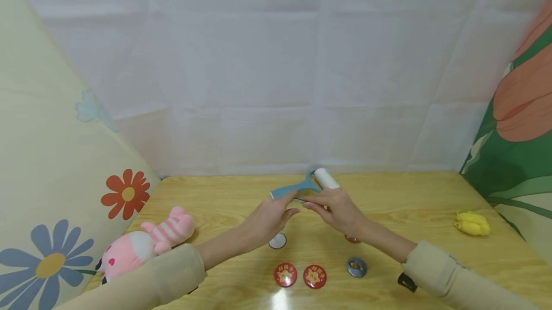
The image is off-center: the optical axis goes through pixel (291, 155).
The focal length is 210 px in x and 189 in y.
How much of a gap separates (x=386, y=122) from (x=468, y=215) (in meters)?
0.335

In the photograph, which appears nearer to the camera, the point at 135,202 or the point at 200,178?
the point at 135,202

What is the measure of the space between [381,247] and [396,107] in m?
0.406

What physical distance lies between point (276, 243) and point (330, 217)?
0.615ft

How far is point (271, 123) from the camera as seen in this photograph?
0.595 meters

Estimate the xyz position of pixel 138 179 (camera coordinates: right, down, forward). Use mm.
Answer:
(-430, 75, 590)

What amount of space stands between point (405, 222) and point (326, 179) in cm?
24.5

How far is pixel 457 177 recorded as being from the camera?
68.8 centimetres

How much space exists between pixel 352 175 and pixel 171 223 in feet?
1.776

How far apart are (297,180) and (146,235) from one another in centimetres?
41.2

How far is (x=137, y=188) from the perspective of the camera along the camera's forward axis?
593mm

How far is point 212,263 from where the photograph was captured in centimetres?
30.6

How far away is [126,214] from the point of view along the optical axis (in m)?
0.549

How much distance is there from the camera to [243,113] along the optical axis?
575 mm

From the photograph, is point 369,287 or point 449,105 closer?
point 369,287

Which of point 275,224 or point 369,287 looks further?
point 369,287

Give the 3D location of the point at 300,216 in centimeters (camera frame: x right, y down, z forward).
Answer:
(2.4, 18.6, 58.4)

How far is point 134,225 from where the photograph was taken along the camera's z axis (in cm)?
55.7

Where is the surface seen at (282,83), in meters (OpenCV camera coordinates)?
(-0.026, -0.204, 0.538)

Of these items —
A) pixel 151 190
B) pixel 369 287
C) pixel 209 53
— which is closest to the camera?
pixel 369 287

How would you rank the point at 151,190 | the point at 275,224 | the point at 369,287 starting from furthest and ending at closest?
1. the point at 151,190
2. the point at 369,287
3. the point at 275,224

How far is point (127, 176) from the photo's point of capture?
55.5cm

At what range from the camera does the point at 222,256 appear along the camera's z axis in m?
0.316
